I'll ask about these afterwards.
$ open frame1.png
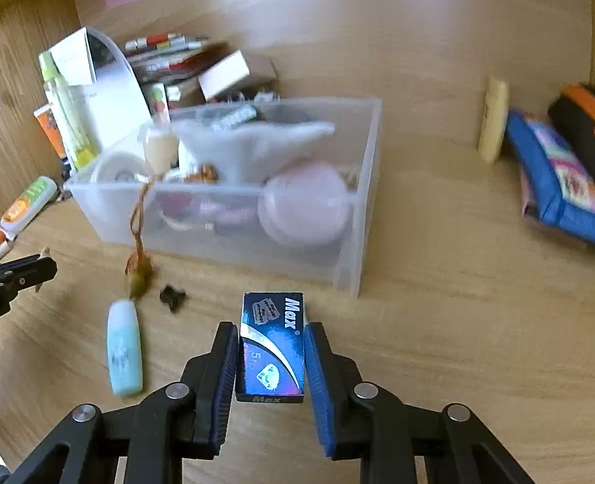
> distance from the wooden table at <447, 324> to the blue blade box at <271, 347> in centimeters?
12.1 centimeters
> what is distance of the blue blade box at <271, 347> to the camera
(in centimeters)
11.7 centimeters
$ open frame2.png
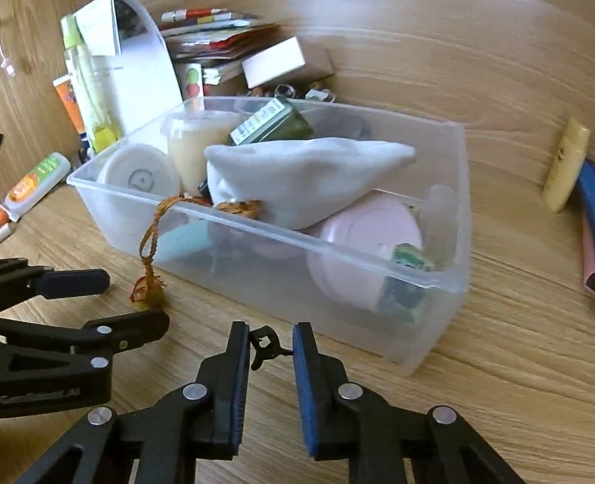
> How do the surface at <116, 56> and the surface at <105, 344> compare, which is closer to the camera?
the surface at <105, 344>
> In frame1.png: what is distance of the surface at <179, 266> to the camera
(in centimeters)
23.4 centimeters
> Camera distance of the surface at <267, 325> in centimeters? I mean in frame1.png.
12.4 centimeters
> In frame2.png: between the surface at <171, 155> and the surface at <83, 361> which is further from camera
the surface at <171, 155>
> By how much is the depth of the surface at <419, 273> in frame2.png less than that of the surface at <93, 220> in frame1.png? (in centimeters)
14.1 centimeters
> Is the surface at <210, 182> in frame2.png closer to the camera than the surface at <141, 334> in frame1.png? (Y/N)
Y
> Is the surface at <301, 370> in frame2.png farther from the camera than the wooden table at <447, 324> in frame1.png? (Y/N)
N
